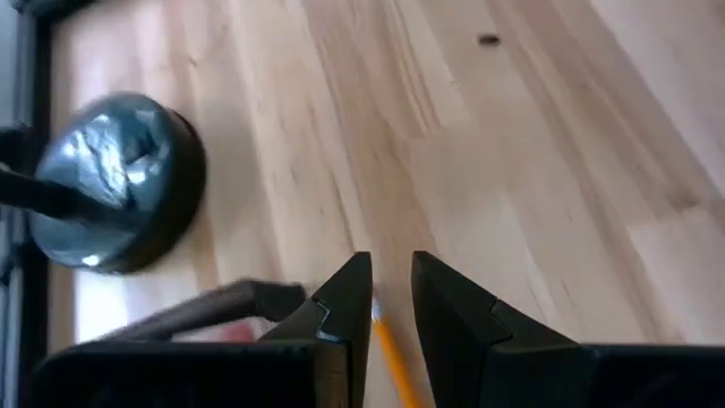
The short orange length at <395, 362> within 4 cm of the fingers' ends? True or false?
false

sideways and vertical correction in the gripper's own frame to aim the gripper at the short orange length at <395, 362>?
right: 0.5 cm; down: 8.0 cm

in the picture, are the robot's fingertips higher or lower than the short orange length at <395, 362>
higher

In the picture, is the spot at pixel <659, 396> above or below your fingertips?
below

